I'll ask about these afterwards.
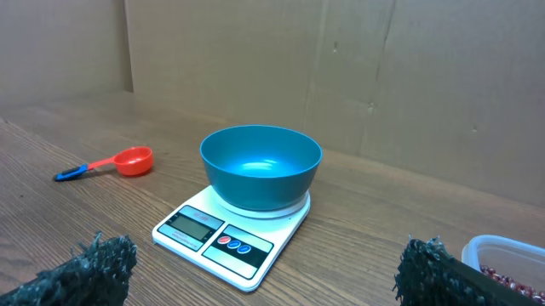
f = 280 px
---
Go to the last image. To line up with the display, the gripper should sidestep left.
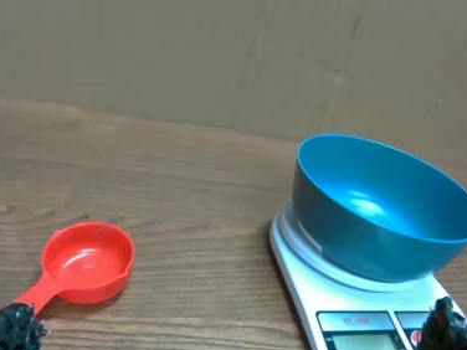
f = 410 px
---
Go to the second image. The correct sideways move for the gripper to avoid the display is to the left.
